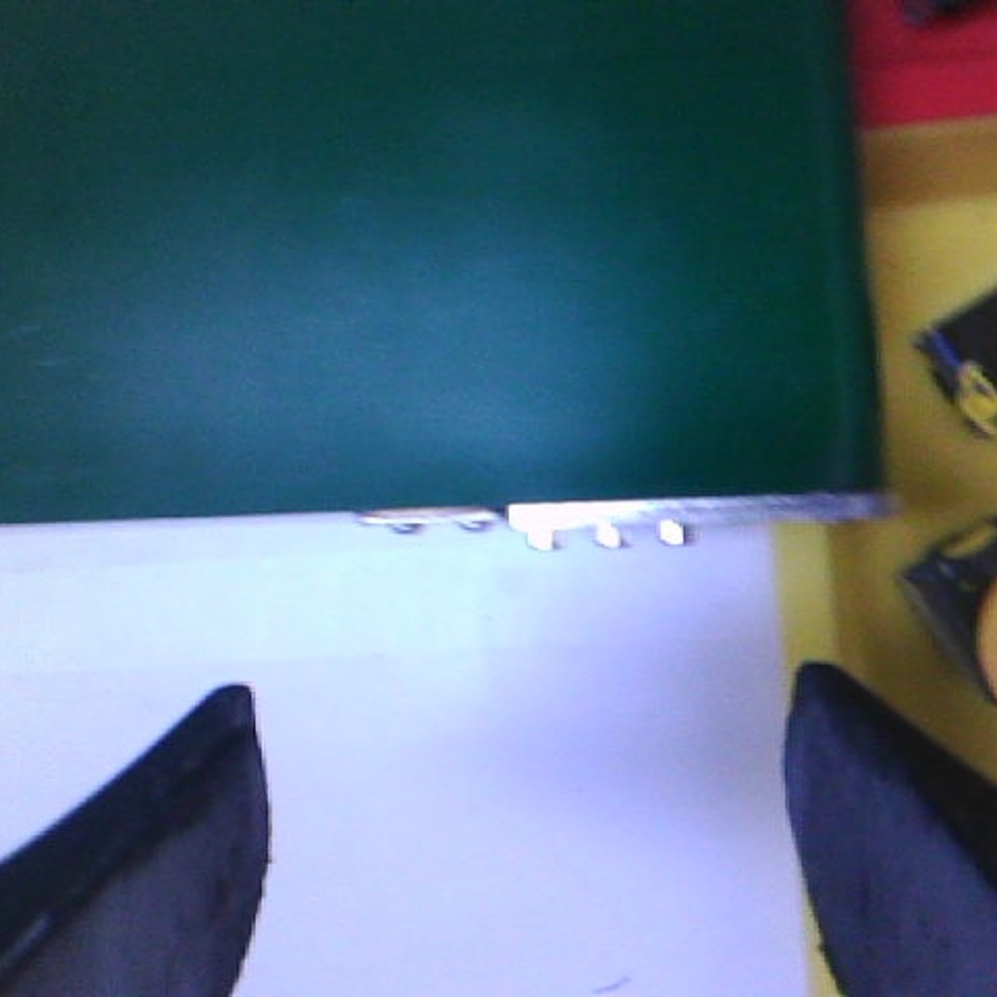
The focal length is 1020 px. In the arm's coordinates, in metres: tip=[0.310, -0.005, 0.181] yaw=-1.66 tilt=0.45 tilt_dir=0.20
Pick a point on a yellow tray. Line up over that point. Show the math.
Yellow tray: at (962, 192)
Spot straight below the gripper: (619, 631)
Error right in the image ≈ 0.092 m
Error up in the image ≈ 0.114 m
Image right, in the arm's axes = (cos(yaw), sin(yaw)) = (cos(-1.66), sin(-1.66)) = (-0.089, -0.996)
Image up, in the arm's axes = (-sin(yaw), cos(yaw)) = (0.996, -0.089)
Move = error right · image right + error up · image up = 0.092 · (-0.089, -0.996) + 0.114 · (0.996, -0.089) = (0.105, -0.102) m
Target = tip + move = (0.310, -0.005) + (0.105, -0.102) = (0.415, -0.107) m
Distance to move = √(0.105² + (-0.102)²) = 0.146 m
Lined up before the move (within 0.02 m)? 0.146 ≥ 0.02, so no
